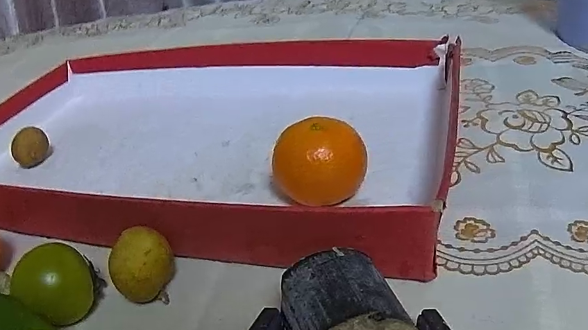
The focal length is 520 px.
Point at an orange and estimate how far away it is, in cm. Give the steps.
Position in the image: (321, 152)
Edge pixels: (272, 161), (366, 161)
Apparent span = 366 − 272 = 94 px
Actual span ≈ 4.3 cm
Distance = focal length × actual span ÷ apparent span = 520 × 4.3 ÷ 94 = 23.8 cm
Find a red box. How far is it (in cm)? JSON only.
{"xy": [163, 140], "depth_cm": 31.3}
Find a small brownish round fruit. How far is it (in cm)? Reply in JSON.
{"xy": [32, 143], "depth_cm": 29.0}
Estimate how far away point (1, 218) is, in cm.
23.4
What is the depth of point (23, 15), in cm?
86.3
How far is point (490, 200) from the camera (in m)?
0.246
